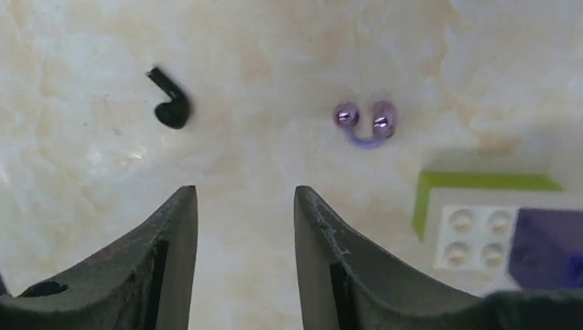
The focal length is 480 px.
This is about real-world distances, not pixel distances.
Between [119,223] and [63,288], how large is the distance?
0.628 ft

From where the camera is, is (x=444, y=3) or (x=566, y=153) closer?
(x=444, y=3)

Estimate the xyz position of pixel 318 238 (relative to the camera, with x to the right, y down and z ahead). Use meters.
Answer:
(0.005, 0.015, 0.103)

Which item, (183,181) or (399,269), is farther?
(183,181)

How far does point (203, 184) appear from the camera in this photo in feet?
0.81

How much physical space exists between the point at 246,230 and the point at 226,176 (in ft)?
0.11

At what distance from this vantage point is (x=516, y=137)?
241 millimetres

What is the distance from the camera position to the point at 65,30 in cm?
21.5

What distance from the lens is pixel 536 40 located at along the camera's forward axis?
223mm

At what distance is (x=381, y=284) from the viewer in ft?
0.26

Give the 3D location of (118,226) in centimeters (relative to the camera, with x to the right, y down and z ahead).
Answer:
(-9.4, 3.3, 25.5)

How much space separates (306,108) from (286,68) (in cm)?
2.2

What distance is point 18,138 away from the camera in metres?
0.23

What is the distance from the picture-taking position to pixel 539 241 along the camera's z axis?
195 millimetres

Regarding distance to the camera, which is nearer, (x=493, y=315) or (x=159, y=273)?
(x=493, y=315)

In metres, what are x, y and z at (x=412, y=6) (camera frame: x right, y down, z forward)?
(0.054, -0.072, 0.215)

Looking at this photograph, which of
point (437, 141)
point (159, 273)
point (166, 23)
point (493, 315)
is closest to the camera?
point (493, 315)

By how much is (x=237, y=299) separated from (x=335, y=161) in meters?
0.10

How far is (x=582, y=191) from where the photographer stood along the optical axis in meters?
0.25

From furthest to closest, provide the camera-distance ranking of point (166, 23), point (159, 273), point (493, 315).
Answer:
point (166, 23)
point (159, 273)
point (493, 315)

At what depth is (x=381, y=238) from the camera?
0.26 meters

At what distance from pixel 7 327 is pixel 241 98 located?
19.7cm

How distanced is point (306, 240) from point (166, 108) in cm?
13.1
